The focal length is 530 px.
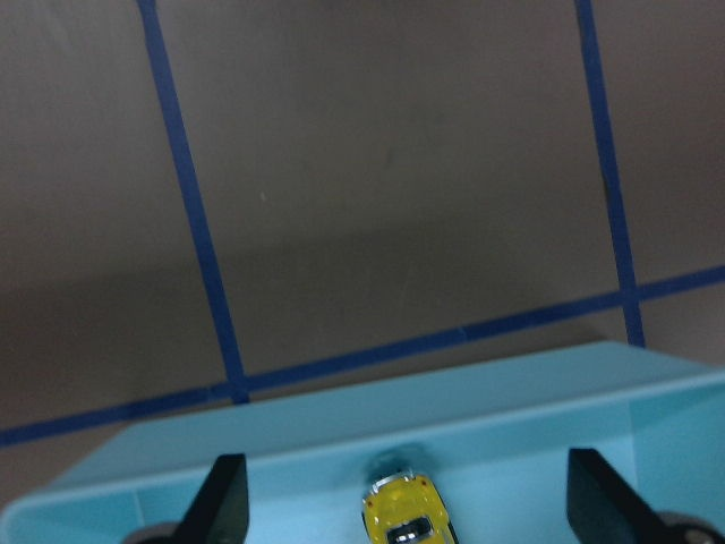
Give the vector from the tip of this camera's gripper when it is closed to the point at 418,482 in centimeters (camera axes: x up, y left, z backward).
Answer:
(-6.3, -1.9, -14.2)

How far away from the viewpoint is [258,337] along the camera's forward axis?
0.318 metres

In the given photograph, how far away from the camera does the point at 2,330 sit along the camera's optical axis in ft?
1.022

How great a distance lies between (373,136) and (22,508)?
0.813 ft

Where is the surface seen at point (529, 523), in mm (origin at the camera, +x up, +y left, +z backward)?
(-153, -100, -320)

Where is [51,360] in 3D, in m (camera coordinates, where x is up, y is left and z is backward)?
(-0.053, 0.187, -0.314)

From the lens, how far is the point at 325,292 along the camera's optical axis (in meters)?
0.318

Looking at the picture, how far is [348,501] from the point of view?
1.022ft

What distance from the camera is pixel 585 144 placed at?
1.035 ft

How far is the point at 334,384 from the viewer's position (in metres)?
0.322

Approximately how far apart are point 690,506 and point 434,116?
256mm

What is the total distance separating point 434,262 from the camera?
0.318m

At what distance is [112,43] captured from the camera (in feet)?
0.983

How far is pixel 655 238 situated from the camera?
12.70 inches

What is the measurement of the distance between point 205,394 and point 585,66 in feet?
0.983

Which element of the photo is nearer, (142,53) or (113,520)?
(113,520)

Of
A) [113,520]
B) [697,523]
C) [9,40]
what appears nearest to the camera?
[697,523]

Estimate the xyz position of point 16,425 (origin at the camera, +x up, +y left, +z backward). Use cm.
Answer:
(-9.3, 21.1, -31.7)

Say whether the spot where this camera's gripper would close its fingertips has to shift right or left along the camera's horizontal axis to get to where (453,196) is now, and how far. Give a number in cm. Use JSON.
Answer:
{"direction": "right", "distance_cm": 4.1}

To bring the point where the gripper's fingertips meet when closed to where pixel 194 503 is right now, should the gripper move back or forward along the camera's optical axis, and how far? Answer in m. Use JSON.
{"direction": "back", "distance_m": 0.042}

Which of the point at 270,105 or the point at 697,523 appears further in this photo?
the point at 270,105

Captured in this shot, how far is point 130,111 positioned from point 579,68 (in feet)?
0.865

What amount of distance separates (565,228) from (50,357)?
32.0 centimetres

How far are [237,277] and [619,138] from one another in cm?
24.3

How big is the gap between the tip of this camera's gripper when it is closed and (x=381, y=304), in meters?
0.164

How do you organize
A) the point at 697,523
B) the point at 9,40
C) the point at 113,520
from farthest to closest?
the point at 9,40
the point at 113,520
the point at 697,523
